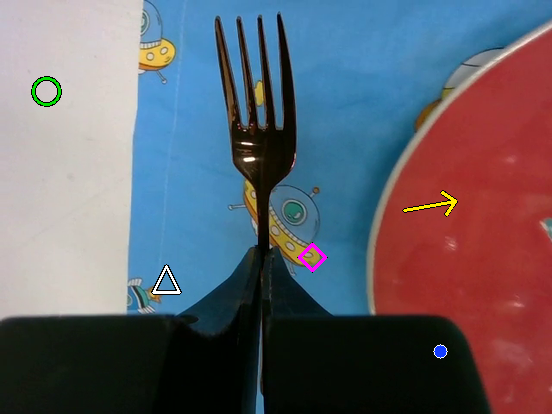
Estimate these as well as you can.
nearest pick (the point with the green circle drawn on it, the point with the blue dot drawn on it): point with the blue dot drawn on it
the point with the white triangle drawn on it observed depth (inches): 9
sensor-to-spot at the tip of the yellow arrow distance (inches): 5
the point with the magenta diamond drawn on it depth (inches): 7
